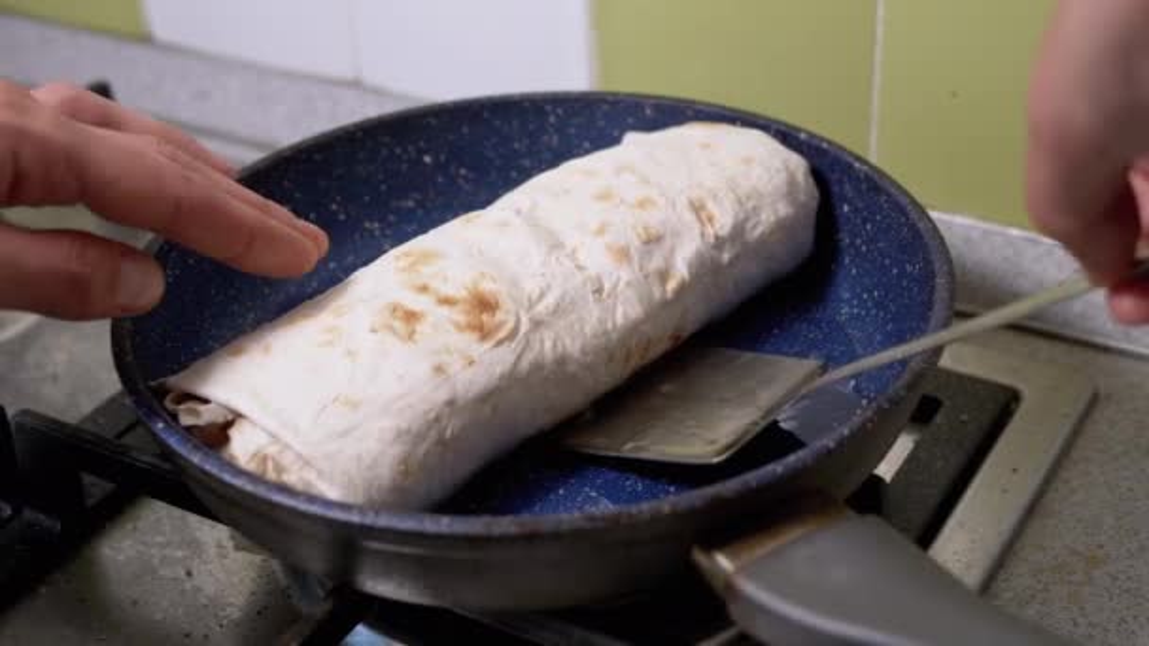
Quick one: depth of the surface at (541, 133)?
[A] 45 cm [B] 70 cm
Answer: B
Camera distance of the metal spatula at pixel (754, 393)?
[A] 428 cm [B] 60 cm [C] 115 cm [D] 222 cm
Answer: B
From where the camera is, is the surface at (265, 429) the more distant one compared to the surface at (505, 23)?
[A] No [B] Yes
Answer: A
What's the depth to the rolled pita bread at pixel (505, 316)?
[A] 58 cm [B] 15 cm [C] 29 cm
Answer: A
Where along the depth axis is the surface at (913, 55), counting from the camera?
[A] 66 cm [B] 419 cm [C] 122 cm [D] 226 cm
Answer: A
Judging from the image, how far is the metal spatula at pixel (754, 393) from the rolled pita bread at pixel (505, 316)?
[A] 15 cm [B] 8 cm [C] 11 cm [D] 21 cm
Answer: B
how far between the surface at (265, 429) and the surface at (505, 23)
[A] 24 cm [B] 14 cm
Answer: A
